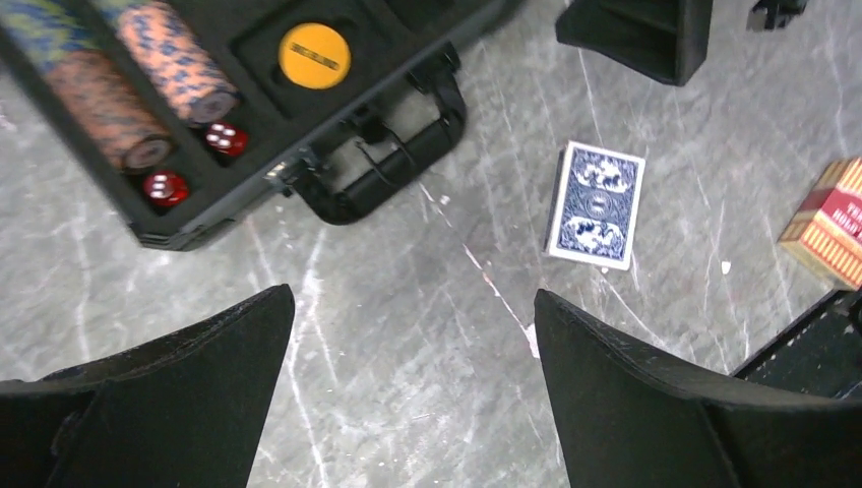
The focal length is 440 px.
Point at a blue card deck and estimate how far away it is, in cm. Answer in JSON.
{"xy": [600, 173], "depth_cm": 34.2}
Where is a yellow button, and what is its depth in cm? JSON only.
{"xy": [315, 50], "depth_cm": 31.0}
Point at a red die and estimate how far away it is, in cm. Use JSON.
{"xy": [226, 137], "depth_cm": 28.9}
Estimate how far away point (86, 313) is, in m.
0.32
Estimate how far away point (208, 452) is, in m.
0.09
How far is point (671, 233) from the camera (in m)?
0.36
